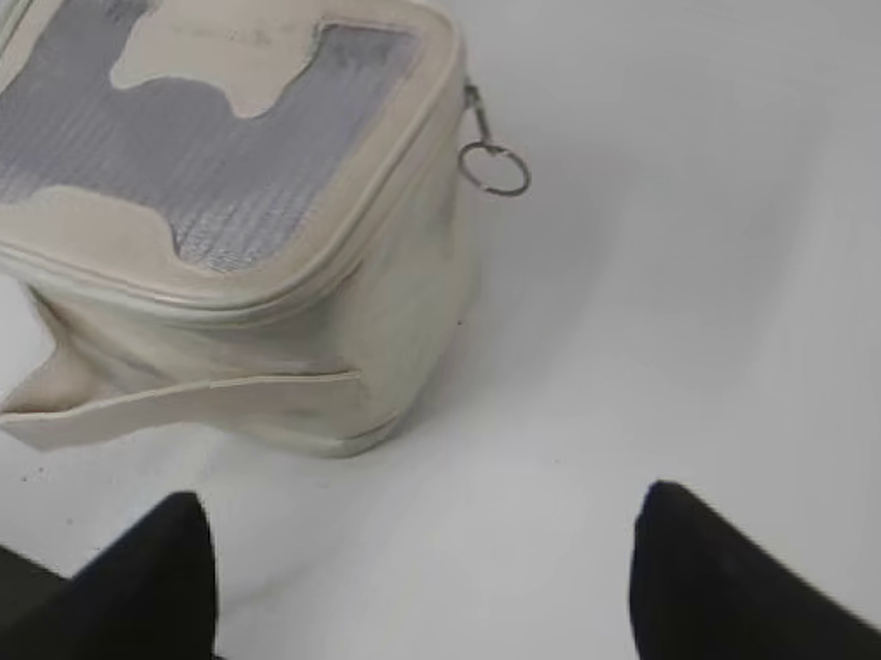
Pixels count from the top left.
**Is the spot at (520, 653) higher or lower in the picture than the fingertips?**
lower

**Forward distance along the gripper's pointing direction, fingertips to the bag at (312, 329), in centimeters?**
14.7 centimeters

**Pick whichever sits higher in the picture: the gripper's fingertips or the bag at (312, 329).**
the bag at (312, 329)

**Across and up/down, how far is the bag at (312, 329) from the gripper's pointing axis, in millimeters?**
33 millimeters to the left, 21 millimeters down

